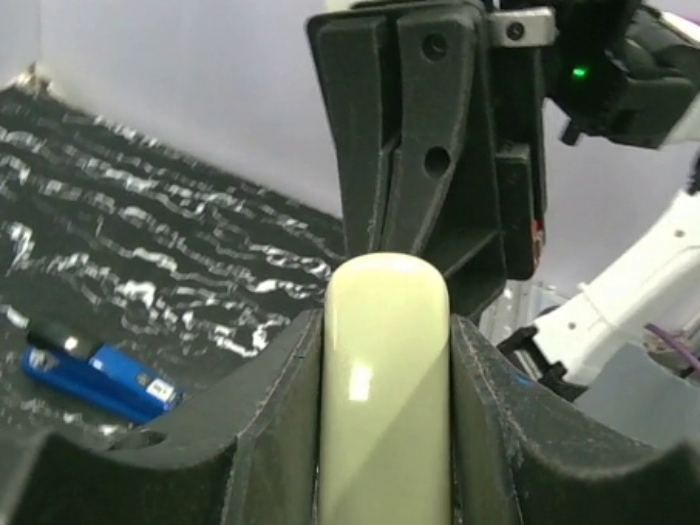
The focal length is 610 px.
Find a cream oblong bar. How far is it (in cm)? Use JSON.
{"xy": [385, 505], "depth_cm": 11.9}
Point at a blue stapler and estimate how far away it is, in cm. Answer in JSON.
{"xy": [67, 359], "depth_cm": 52.2}
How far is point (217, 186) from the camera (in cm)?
82.3
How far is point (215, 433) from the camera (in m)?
0.076
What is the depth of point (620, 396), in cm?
76.9
